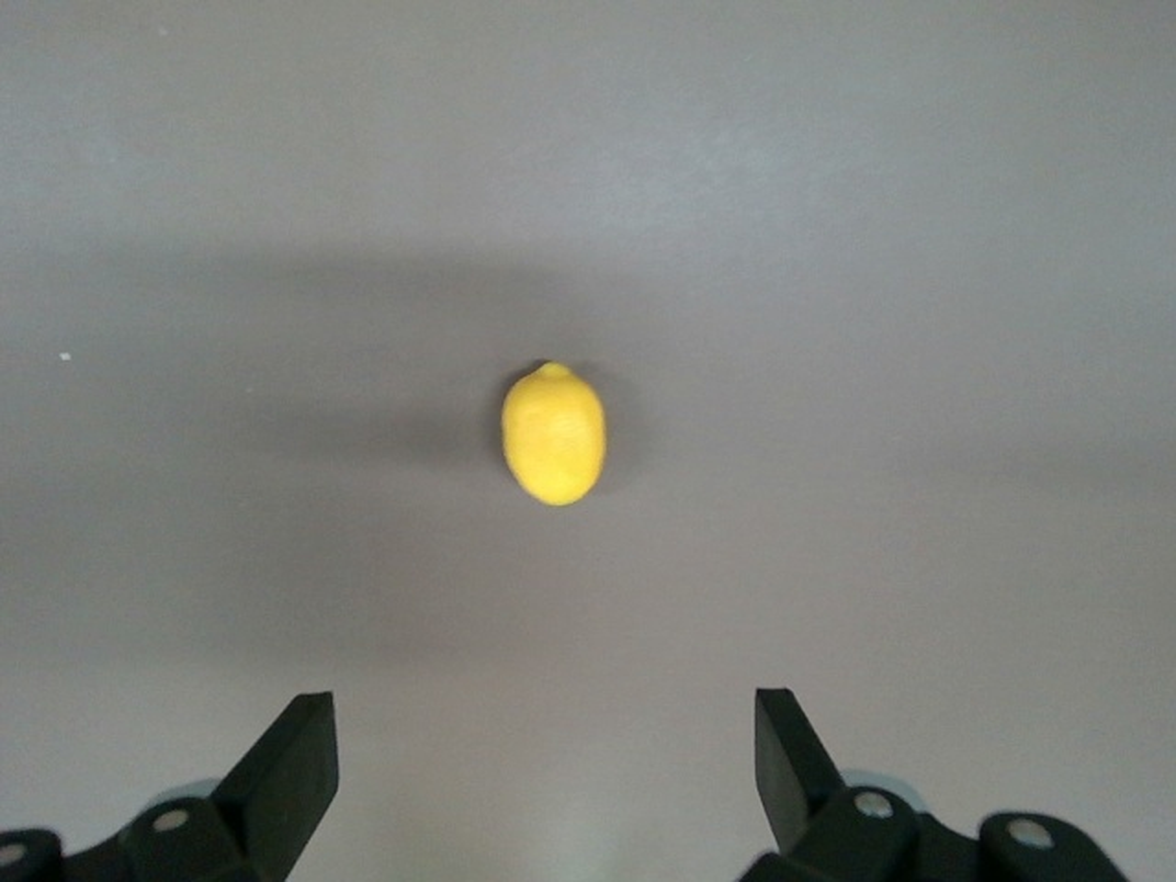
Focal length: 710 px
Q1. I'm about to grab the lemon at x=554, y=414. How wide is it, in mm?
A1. 62 mm

